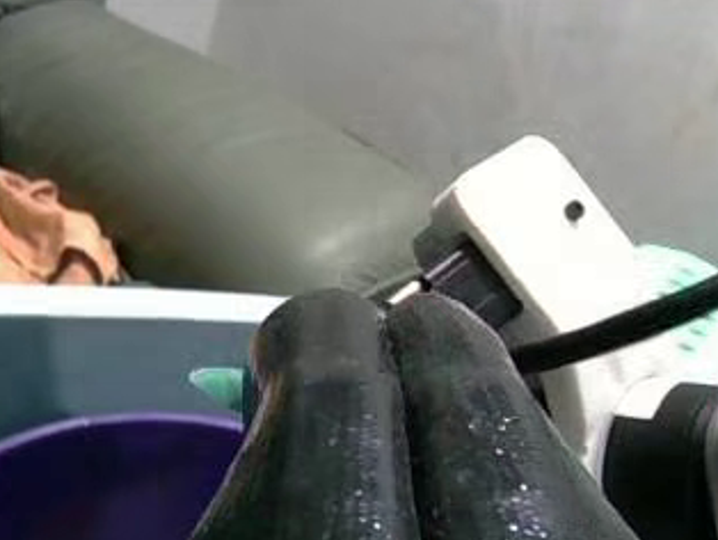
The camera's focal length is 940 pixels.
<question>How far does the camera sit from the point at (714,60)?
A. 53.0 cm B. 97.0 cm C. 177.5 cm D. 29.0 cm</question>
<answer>B</answer>
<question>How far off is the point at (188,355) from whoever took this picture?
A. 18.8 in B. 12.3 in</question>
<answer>A</answer>
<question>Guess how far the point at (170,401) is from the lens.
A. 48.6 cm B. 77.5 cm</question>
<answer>A</answer>
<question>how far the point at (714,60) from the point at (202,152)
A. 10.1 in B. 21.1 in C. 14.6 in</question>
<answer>B</answer>
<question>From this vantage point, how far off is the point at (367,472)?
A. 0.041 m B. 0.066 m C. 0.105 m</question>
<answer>B</answer>
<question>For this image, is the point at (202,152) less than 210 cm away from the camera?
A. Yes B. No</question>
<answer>A</answer>
